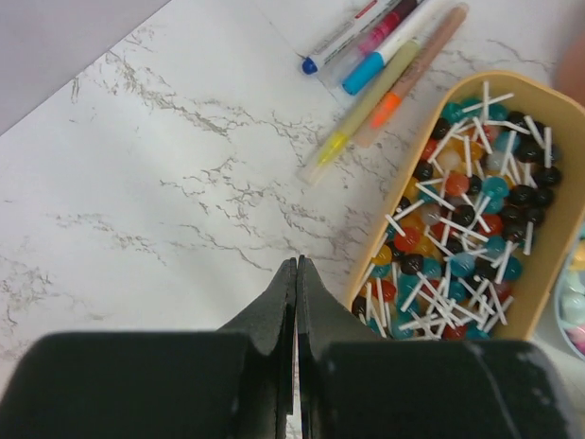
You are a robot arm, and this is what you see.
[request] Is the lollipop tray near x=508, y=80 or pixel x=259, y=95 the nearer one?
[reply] The lollipop tray near x=508, y=80
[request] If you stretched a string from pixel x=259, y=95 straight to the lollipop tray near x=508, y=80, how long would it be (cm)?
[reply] About 15.7 cm
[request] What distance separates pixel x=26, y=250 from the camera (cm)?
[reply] About 25.9 cm
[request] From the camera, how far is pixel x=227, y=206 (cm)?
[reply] About 25.5 cm
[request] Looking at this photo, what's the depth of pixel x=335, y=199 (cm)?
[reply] About 25.3 cm
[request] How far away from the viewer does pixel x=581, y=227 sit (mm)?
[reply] About 206 mm
